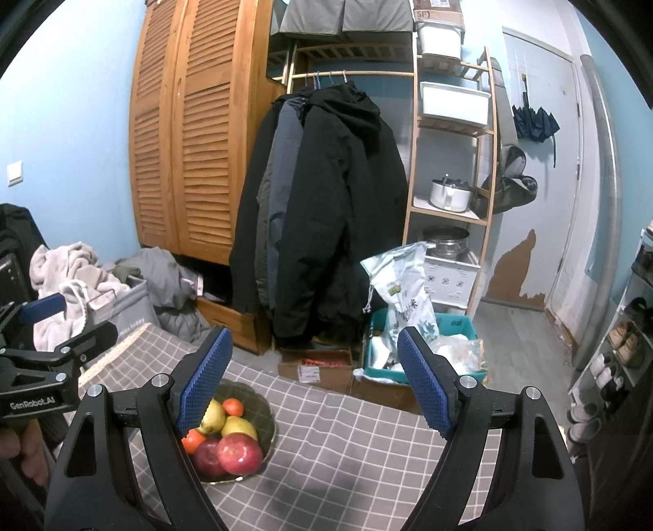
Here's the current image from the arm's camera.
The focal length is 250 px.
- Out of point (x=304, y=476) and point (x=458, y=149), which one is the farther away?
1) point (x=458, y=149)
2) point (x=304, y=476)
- 1) point (x=458, y=149)
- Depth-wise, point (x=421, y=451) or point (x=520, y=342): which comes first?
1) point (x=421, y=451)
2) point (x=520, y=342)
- 1) point (x=421, y=451)
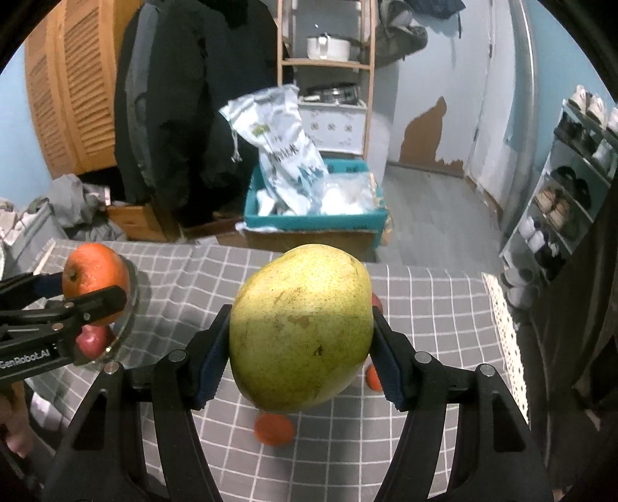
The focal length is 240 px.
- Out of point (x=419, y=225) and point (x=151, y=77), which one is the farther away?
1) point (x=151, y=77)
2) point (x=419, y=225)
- 2) point (x=419, y=225)
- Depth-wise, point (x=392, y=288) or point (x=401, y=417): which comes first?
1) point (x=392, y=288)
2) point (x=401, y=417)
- 2) point (x=401, y=417)
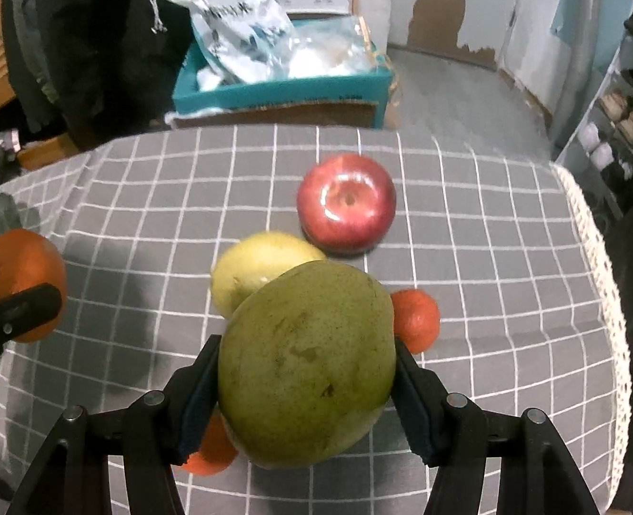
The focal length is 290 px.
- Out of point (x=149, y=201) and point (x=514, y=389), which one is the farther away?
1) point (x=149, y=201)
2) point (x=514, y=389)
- 1) point (x=149, y=201)
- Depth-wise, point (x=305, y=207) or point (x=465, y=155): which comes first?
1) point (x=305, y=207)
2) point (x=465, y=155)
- 1) point (x=305, y=207)
